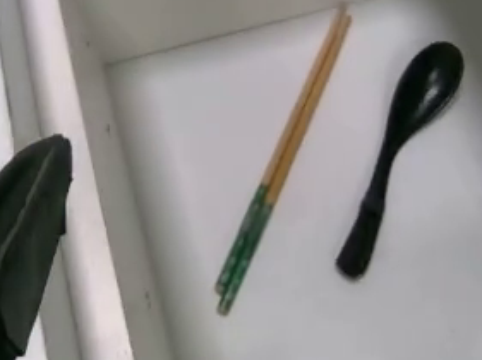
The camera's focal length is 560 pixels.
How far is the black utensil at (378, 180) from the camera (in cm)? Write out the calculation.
True span ≈ 16.9 cm
Endpoints: (336, 265), (449, 43)
Span in pixels = √((449 - 336)² + (265 - 43)²) = 249 px
Depth = focal length × true span / span in pixels = 560 × 16.9 / 249 = 38.0 cm
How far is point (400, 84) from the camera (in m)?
0.385
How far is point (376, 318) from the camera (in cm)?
33.3
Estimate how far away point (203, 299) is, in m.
0.345
